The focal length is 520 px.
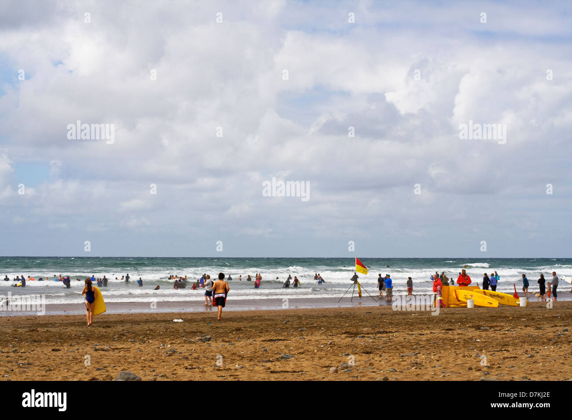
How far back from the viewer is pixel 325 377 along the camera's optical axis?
786cm

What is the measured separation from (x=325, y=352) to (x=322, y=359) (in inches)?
32.8

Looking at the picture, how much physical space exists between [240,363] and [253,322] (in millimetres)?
7477

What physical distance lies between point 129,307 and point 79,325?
8.51m

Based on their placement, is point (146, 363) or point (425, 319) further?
point (425, 319)

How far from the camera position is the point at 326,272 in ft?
236

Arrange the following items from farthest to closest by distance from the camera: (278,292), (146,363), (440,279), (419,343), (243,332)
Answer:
(278,292) > (440,279) > (243,332) > (419,343) > (146,363)

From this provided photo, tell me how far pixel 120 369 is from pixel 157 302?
19621 millimetres

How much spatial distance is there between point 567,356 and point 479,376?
7.94ft

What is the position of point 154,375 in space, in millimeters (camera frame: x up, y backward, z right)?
(-2628, -8219, -2085)

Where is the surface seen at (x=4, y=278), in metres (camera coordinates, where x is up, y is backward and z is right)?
(-6.83, -51.56, -27.97)

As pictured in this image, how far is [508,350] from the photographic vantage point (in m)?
9.81

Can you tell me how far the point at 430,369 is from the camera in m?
8.24

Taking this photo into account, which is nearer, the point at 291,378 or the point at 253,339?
the point at 291,378

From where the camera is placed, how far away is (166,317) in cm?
1900

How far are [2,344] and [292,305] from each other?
16.9 metres

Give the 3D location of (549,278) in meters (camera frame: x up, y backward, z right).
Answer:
(-8.32, -63.16, 32.02)

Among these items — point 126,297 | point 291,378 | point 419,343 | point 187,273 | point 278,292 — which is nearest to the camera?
point 291,378

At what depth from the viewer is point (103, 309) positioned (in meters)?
16.5

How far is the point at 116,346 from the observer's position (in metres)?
11.5

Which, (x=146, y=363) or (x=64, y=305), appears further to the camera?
(x=64, y=305)

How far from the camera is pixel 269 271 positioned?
75.2 meters

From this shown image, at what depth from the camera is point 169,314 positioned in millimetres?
20422
